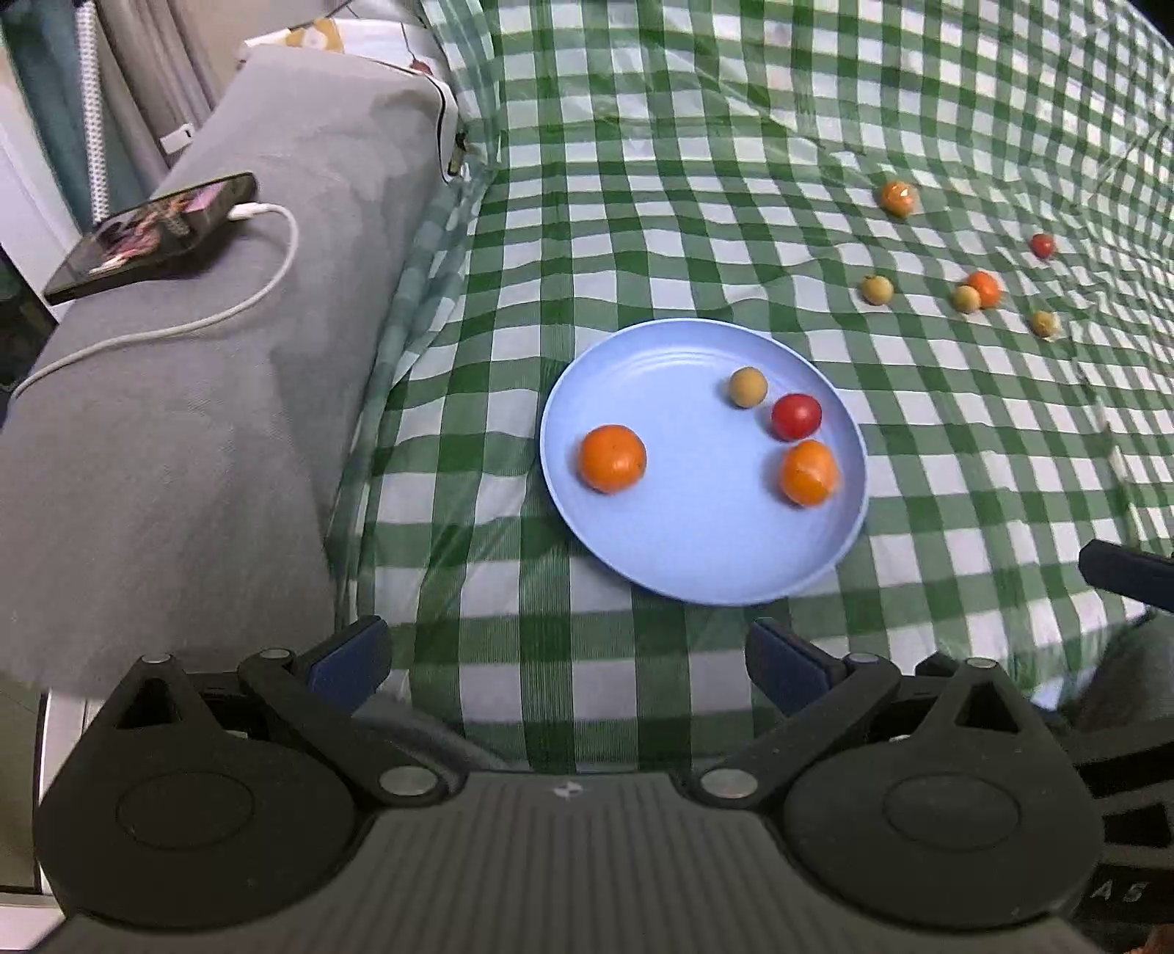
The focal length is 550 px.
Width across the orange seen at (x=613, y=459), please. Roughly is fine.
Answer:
37 millimeters
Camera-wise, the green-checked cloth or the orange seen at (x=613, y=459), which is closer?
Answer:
the orange
